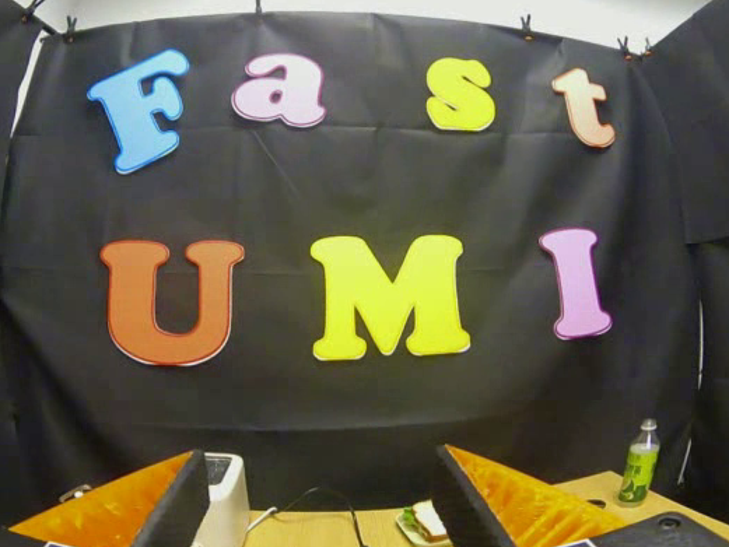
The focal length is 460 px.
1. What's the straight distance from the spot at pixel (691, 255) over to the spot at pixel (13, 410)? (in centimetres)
165.4 cm.
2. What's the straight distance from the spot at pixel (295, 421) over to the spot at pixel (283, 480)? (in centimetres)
14.8 cm.
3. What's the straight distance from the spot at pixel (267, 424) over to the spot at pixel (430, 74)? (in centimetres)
101.5 cm.
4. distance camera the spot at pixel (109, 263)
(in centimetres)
83.4 cm.
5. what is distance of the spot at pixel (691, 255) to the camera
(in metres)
0.937 m.
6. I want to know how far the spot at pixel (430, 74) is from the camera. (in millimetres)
1039 mm.
